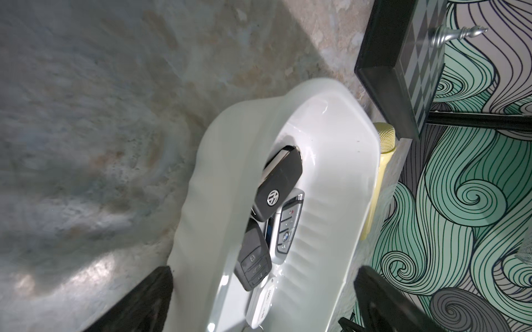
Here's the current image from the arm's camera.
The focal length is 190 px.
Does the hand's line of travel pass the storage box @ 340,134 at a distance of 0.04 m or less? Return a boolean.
False
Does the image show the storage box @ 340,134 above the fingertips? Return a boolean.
True
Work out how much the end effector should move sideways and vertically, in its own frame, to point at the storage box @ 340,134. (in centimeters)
6.7 cm to the right and 3.9 cm up
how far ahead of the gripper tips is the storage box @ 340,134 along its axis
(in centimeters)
9.5 cm
